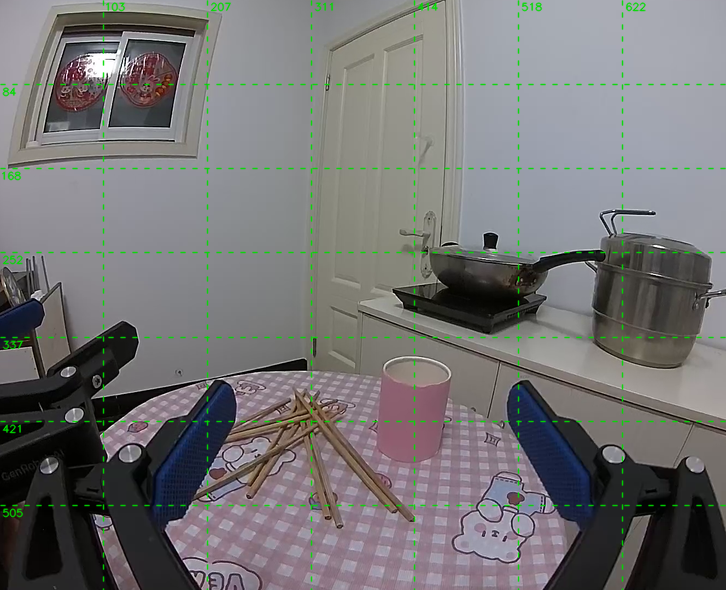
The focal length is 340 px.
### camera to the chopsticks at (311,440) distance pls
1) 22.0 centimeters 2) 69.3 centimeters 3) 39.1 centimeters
3

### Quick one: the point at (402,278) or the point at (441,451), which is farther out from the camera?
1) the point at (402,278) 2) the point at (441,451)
1

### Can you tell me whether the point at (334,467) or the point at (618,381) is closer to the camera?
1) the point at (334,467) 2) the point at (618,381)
1

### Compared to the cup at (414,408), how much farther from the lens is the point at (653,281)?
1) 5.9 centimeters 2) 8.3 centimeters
2

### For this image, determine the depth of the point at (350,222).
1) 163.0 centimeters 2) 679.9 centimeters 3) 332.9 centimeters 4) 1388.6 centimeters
1

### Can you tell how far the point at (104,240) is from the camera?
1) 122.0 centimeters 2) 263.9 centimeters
1

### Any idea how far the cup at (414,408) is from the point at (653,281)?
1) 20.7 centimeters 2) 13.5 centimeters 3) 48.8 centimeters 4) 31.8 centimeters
3

